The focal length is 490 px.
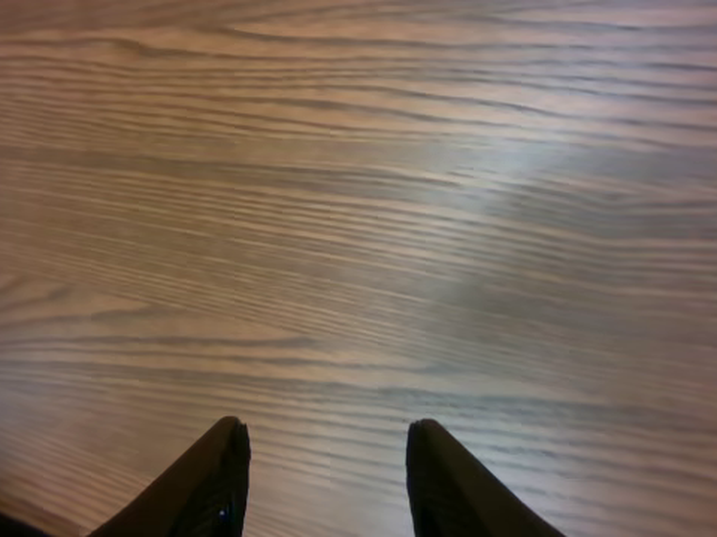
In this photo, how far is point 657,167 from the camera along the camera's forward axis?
20.5cm

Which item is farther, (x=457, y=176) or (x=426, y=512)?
(x=457, y=176)

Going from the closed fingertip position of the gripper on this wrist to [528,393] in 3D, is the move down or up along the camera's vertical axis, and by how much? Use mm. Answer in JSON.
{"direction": "down", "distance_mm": 24}

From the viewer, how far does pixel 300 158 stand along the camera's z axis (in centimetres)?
25.1

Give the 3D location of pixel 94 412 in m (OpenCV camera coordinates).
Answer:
(-0.184, 0.101, 0.326)

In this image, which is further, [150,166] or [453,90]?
[150,166]

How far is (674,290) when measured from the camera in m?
0.209

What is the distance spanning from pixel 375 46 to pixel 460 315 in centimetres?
13.5

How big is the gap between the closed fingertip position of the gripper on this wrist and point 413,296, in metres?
0.154

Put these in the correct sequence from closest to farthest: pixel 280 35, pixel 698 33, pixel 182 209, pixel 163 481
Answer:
pixel 163 481
pixel 698 33
pixel 280 35
pixel 182 209

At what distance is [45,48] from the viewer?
11.51 inches

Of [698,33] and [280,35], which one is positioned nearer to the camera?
[698,33]

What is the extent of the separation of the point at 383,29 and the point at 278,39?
55 mm

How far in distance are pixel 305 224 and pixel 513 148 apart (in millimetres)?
108

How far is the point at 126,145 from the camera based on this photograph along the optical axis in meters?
0.284

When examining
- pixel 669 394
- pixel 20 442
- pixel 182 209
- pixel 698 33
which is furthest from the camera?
pixel 20 442

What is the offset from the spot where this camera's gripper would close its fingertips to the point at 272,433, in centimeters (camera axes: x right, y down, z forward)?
(-4.4, 6.2, 18.7)

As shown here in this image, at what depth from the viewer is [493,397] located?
23.9 centimetres

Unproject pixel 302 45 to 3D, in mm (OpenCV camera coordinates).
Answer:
(-29, -113, 242)

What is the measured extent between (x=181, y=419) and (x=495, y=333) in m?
0.202

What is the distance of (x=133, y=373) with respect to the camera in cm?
31.0

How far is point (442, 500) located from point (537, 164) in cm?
18.0

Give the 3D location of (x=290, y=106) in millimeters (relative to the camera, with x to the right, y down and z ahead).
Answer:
(-36, -84, 249)

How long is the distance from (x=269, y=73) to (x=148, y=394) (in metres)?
0.214

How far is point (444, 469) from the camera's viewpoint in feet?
0.234

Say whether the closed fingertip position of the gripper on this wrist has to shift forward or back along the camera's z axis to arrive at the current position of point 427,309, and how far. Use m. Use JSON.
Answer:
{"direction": "forward", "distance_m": 0.148}

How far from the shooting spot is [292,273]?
0.263 meters
